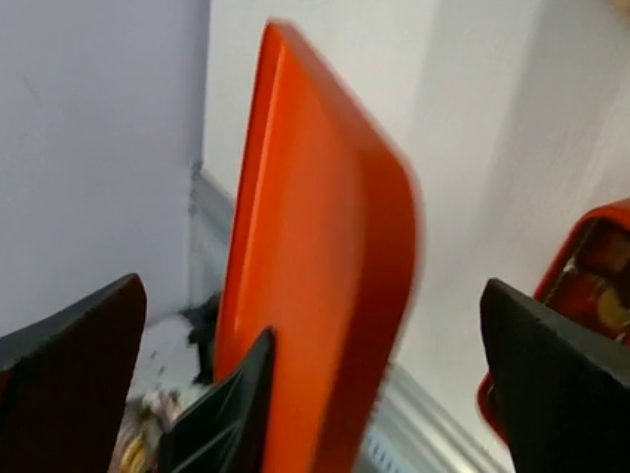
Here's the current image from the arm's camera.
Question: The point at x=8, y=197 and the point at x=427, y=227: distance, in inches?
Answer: It's about 22.1 inches.

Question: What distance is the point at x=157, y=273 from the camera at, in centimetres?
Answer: It's roughly 95.9 centimetres from the lens.

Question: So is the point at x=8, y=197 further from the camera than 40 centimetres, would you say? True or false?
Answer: true

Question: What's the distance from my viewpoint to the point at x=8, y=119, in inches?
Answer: The point at x=8, y=119 sits about 27.7 inches away.

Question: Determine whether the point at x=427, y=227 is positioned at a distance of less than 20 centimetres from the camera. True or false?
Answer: false

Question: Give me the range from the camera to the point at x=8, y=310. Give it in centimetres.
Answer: Close to 83.9 centimetres.

